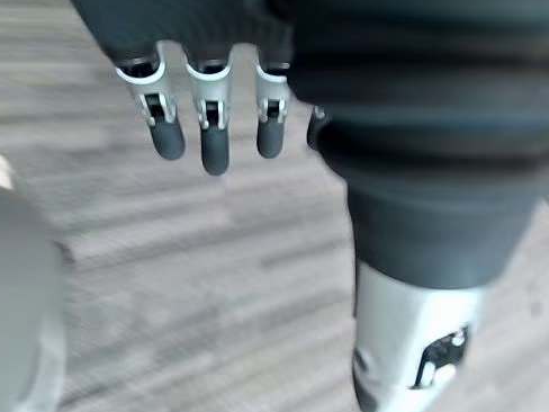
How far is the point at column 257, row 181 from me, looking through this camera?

64.6 cm

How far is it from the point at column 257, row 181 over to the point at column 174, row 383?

37.6 cm

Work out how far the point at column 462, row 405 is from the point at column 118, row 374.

83.0 cm

